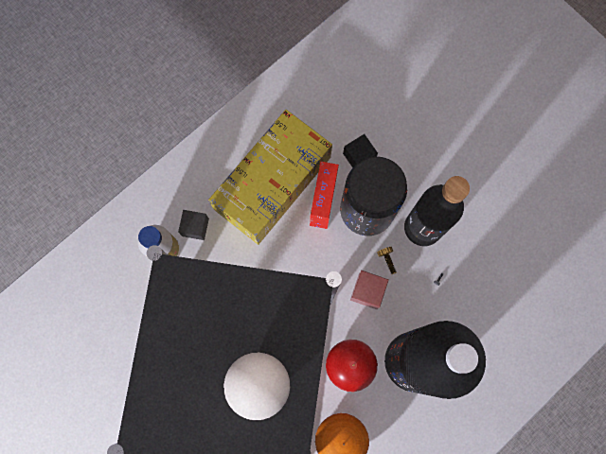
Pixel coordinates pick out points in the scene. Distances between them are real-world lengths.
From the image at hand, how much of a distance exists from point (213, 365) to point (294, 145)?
1.238ft

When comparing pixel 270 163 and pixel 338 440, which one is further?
pixel 270 163

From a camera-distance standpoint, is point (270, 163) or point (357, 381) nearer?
point (357, 381)

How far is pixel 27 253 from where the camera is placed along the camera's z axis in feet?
6.096

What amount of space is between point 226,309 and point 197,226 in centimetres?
26.3

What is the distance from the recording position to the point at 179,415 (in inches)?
29.27

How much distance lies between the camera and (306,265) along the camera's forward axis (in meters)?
1.026

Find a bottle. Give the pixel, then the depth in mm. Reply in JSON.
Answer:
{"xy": [159, 239], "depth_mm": 922}

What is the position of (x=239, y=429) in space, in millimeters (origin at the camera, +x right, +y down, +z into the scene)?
(-70, 223, 740)

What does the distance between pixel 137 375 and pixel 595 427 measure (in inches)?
56.49

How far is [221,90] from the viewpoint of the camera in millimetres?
1958

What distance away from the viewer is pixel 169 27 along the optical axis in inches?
78.70

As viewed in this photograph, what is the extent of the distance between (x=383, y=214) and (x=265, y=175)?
191mm

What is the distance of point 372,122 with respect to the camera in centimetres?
107.4

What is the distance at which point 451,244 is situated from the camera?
1.033 meters

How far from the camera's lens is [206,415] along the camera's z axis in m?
0.744

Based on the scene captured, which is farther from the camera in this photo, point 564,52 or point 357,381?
point 564,52

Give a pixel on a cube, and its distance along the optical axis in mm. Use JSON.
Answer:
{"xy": [369, 289], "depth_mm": 976}

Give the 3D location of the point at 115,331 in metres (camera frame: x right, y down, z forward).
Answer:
(-0.281, 0.156, 1.005)
